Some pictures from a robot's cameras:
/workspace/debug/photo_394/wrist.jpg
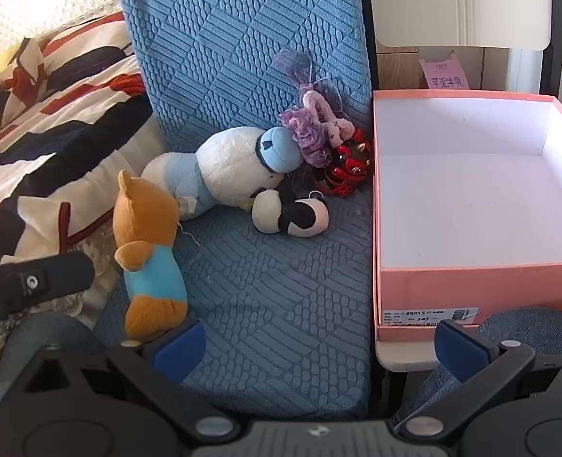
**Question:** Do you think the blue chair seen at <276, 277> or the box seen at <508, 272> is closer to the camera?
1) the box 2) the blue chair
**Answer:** 1) the box

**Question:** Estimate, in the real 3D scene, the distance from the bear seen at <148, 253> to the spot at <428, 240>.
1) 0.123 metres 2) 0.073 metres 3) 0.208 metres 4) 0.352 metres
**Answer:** 4) 0.352 metres

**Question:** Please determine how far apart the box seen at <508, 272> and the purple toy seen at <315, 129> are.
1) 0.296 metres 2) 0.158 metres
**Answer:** 1) 0.296 metres

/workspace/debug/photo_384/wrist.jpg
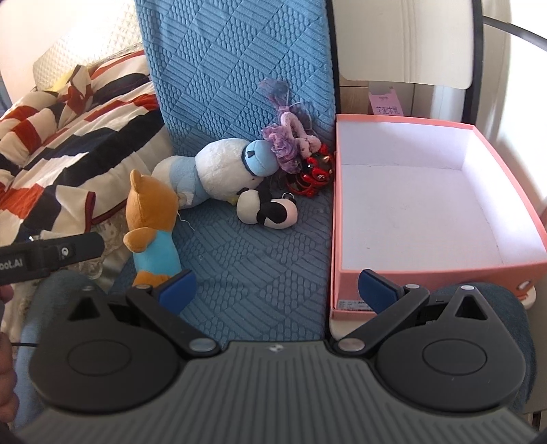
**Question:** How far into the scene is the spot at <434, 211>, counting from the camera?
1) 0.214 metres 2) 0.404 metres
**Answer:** 2) 0.404 metres

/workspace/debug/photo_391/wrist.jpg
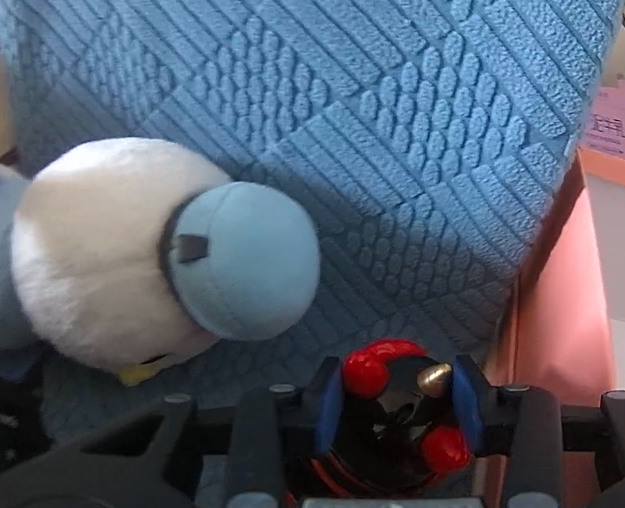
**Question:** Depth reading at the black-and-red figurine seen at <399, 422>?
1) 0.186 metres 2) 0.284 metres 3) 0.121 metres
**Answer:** 3) 0.121 metres

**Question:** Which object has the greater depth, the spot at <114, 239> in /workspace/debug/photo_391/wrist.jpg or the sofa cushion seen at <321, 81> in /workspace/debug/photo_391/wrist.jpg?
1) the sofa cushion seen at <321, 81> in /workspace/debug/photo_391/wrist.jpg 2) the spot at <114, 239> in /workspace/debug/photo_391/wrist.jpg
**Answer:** 1) the sofa cushion seen at <321, 81> in /workspace/debug/photo_391/wrist.jpg

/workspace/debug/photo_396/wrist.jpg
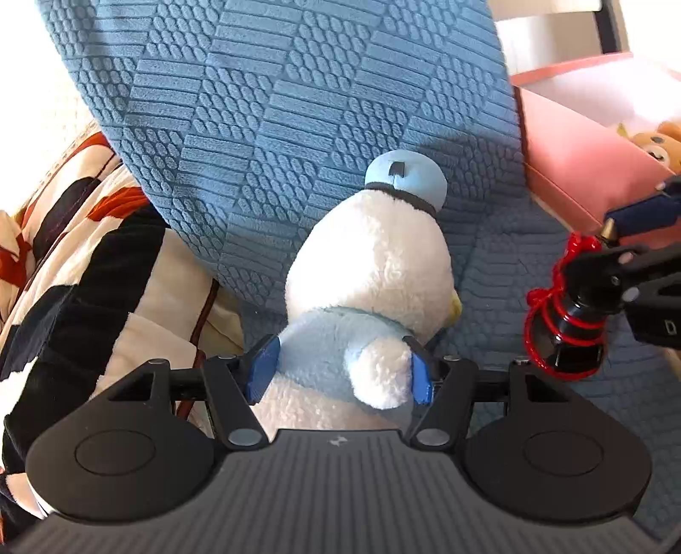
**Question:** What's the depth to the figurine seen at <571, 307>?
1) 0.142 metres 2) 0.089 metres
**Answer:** 1) 0.142 metres

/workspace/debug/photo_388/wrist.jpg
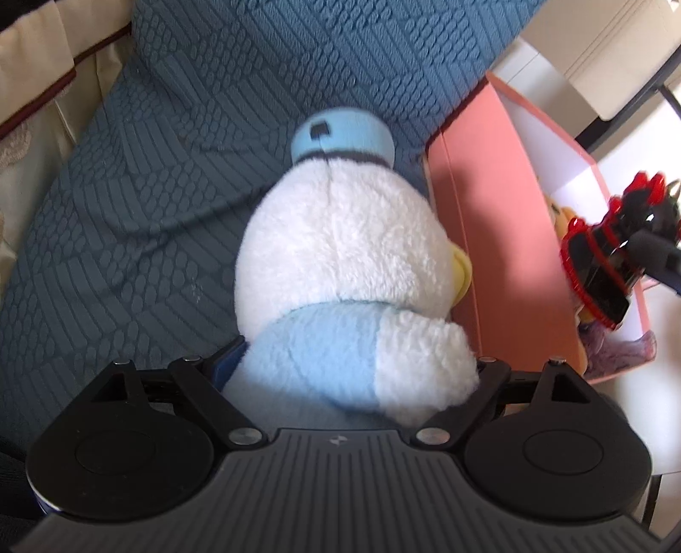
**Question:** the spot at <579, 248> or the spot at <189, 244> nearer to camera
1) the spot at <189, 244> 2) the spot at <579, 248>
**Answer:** 2) the spot at <579, 248>

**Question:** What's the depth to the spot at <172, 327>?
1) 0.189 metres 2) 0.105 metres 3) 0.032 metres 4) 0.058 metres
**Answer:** 1) 0.189 metres

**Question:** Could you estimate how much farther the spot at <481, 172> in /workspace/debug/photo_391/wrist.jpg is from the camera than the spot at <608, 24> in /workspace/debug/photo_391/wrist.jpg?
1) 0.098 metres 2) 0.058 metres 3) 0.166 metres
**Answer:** 2) 0.058 metres

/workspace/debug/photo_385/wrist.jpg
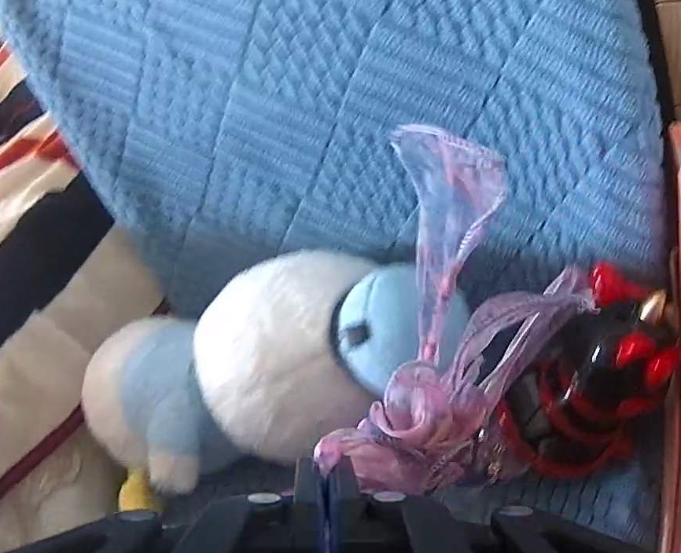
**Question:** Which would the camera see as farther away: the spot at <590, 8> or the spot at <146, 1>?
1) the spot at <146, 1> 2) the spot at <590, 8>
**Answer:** 1) the spot at <146, 1>

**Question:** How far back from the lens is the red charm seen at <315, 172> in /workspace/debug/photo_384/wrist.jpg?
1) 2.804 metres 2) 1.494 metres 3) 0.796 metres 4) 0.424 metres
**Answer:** 4) 0.424 metres

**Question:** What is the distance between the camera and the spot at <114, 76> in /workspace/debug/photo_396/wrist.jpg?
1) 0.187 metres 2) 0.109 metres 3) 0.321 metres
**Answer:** 1) 0.187 metres

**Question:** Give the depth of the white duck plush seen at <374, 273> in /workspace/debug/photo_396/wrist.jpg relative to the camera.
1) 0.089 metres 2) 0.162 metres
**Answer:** 2) 0.162 metres

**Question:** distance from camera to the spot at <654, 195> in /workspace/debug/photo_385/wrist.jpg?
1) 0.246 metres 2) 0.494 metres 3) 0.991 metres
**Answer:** 1) 0.246 metres

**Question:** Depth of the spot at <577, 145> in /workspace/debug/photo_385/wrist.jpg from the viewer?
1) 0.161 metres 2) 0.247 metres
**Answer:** 2) 0.247 metres

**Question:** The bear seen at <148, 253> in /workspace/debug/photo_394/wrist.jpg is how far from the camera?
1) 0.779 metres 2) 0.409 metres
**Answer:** 2) 0.409 metres

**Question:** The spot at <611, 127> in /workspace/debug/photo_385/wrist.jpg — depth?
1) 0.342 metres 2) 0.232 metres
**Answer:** 2) 0.232 metres

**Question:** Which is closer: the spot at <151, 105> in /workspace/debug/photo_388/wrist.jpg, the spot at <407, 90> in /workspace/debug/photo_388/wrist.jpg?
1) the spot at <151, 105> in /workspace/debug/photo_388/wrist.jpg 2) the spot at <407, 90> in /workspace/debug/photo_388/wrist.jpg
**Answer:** 1) the spot at <151, 105> in /workspace/debug/photo_388/wrist.jpg

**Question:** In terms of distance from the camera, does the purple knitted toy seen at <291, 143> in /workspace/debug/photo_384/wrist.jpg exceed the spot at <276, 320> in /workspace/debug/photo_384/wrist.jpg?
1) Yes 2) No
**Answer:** 1) Yes

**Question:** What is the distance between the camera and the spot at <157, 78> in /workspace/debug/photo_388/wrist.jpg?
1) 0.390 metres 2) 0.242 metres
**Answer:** 2) 0.242 metres

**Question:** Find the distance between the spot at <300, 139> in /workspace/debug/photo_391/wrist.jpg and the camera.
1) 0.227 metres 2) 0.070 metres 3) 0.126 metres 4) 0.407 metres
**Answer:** 1) 0.227 metres

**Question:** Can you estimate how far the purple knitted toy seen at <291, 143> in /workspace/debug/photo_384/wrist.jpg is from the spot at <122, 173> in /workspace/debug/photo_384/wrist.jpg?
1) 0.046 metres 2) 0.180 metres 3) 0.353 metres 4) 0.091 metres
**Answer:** 3) 0.353 metres

